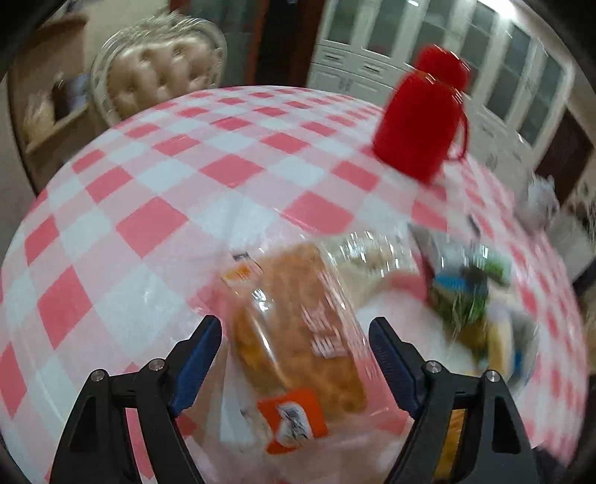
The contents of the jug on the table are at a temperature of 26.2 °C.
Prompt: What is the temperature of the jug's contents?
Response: 26.2 °C

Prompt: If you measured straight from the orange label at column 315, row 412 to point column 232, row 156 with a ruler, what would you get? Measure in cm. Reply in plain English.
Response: The Euclidean distance from the orange label at column 315, row 412 to point column 232, row 156 measures 27.2 cm.

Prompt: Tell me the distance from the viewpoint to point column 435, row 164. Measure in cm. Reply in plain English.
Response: In this image, the depth of point column 435, row 164 is roughly 30.7 cm.

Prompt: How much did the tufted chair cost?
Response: Can't tell from the photo.

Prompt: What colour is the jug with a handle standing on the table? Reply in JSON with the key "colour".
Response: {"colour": "red"}

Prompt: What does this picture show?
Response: A gripper is positioned over a clear plastic package of brown food on a table with a checked cover, with other packets nearby and furniture in the background.

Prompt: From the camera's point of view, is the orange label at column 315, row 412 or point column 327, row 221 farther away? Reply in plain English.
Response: As for point column 327, row 221 and the orange label at column 315, row 412, the farther away is point column 327, row 221.

